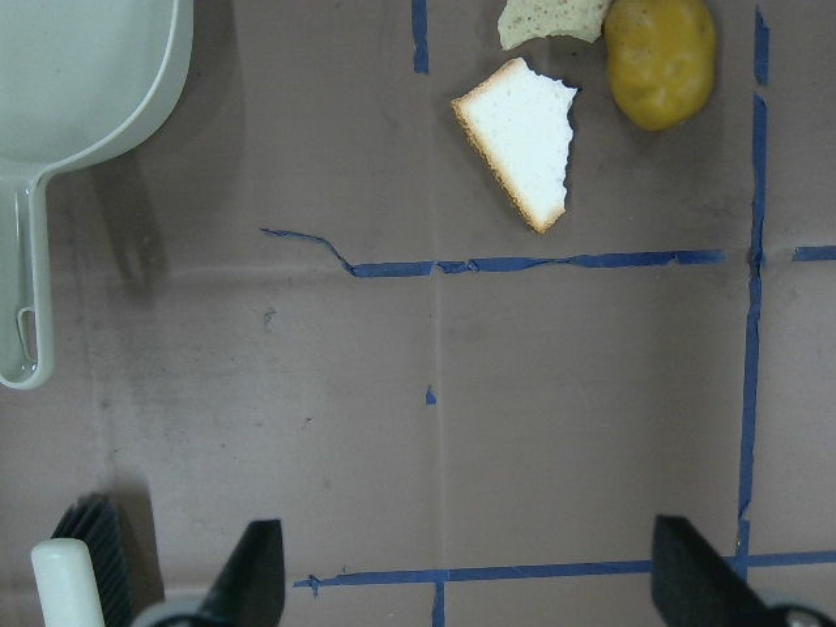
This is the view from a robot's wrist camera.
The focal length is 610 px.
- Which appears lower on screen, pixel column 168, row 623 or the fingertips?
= Pixel column 168, row 623.
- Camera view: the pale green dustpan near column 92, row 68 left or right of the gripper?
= left
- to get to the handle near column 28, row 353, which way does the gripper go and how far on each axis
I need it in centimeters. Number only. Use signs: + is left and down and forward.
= 24.5, -1.2, 20.0
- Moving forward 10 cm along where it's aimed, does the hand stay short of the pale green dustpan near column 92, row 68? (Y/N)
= Y.
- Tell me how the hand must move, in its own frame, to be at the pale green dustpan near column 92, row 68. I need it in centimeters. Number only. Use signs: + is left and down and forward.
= 23.8, -19.6, 27.7
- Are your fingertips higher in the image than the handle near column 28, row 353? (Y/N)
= N.
